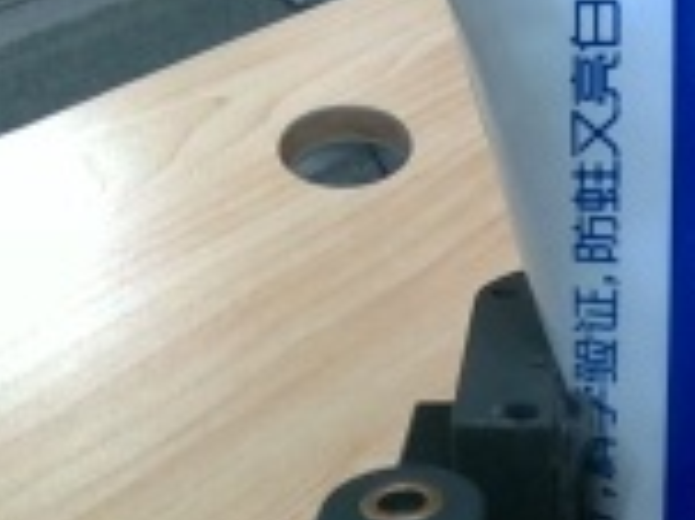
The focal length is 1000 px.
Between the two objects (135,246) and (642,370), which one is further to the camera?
(135,246)

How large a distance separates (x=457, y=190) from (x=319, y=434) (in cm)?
11.5

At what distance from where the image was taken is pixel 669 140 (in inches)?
2.99

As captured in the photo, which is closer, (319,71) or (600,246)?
(600,246)

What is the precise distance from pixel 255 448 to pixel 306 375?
30 millimetres

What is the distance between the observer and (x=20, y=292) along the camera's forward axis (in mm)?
350

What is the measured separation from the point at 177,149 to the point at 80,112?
0.146 ft

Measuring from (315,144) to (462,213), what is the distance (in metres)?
0.078

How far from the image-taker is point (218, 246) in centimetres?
35.9

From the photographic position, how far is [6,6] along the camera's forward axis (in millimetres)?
1647

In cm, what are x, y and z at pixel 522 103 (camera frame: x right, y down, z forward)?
(1.4, -1.3, 8.1)

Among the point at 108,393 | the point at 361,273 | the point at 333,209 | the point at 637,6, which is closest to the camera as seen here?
the point at 637,6

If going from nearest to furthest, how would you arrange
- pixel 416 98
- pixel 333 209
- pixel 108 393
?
pixel 108 393 → pixel 333 209 → pixel 416 98

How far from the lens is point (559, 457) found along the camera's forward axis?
78 mm

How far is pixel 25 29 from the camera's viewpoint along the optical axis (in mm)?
1601

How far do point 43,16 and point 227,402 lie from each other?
4.666ft

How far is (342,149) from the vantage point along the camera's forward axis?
41.0 cm

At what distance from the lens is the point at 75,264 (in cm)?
35.7

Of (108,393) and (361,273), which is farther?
(361,273)

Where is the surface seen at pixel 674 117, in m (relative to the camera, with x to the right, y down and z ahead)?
(0.025, -0.011, 0.075)

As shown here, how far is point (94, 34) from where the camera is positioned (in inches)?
62.56

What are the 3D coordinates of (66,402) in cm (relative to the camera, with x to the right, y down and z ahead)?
(-7.9, 4.3, 31.6)

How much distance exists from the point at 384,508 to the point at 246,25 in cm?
155.8
